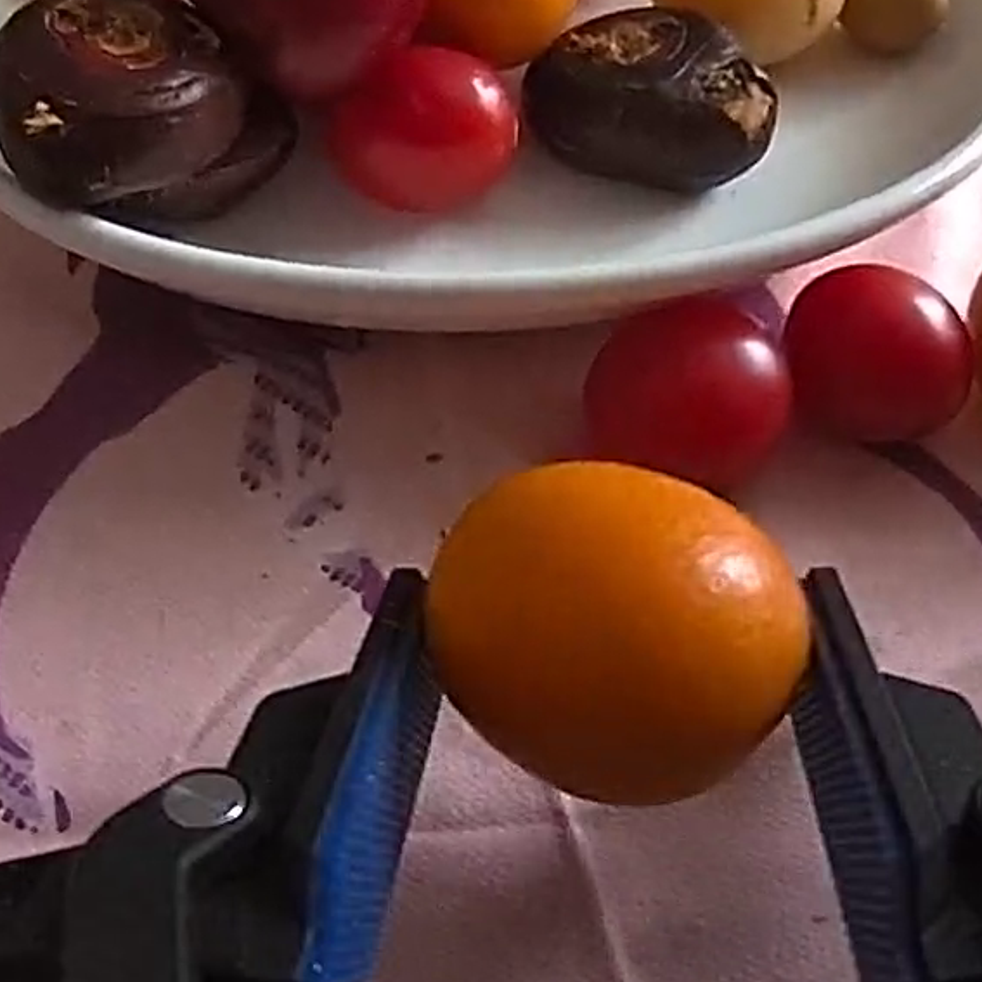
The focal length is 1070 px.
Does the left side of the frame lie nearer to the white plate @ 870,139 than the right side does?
no
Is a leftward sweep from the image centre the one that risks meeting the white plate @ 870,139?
no
